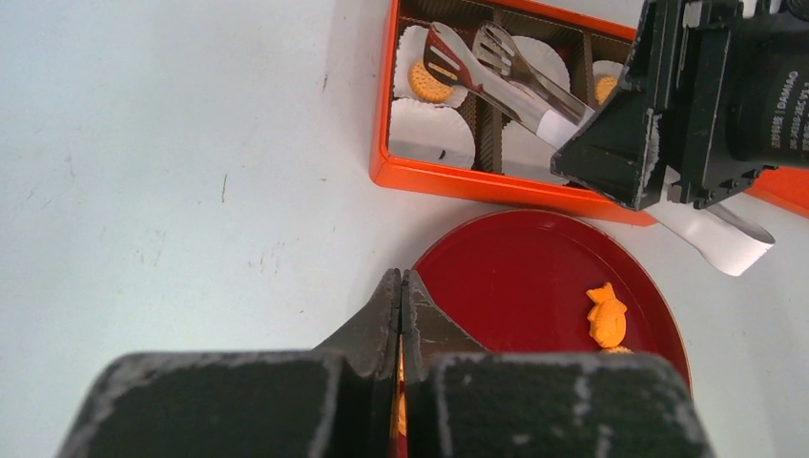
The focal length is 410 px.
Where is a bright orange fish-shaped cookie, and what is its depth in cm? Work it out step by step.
Position in the image: (605, 317)
Edge pixels: (588, 316), (624, 314)
Size in the image = sqrt((624 - 588)^2 + (316 - 314)^2) = 36 px
True size ≈ 3.4 cm
Depth = focal length * true size / size in the image = 410 * 3.4 / 36 = 38.7 cm
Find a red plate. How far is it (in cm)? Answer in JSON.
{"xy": [509, 271], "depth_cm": 38.9}
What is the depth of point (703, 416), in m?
0.41
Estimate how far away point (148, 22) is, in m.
0.37
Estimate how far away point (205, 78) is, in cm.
36.8
